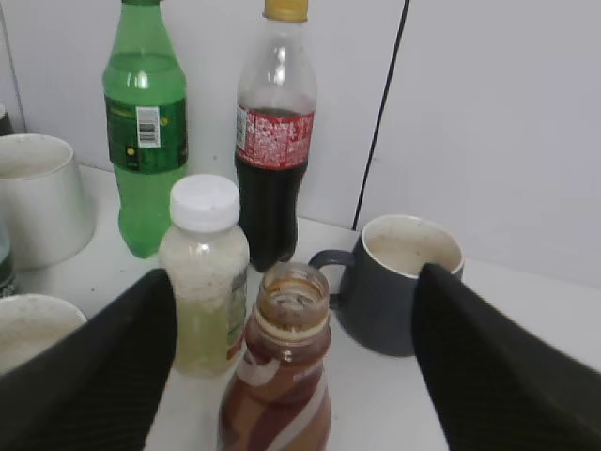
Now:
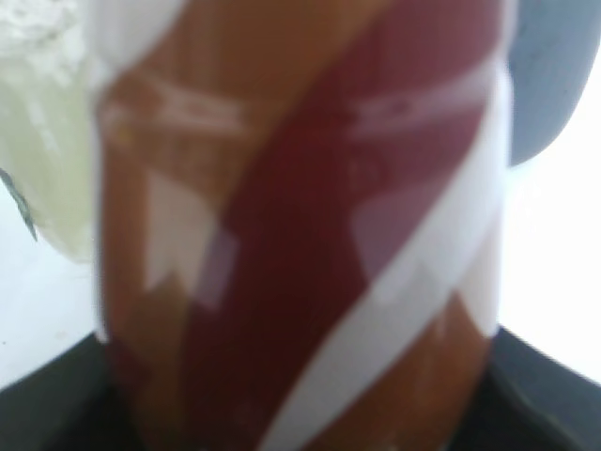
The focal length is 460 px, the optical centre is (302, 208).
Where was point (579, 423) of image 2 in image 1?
on the gripper
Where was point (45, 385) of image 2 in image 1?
on the gripper
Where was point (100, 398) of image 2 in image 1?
on the gripper
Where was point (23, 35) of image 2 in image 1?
[202, 300]
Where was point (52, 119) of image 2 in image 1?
[201, 324]
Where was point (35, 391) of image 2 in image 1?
on the gripper
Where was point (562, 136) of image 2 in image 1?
hidden
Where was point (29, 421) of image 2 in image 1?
on the gripper
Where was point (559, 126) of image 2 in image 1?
hidden
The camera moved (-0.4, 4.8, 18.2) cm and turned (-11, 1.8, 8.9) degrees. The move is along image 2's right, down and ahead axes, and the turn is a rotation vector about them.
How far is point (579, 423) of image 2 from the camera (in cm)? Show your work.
Same point in image 1: it moves with the camera, so can't triangulate
Depth by eye ≈ 5.8 cm
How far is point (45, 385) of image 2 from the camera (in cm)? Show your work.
Same point in image 1: it moves with the camera, so can't triangulate
Depth by eye ≈ 7.1 cm
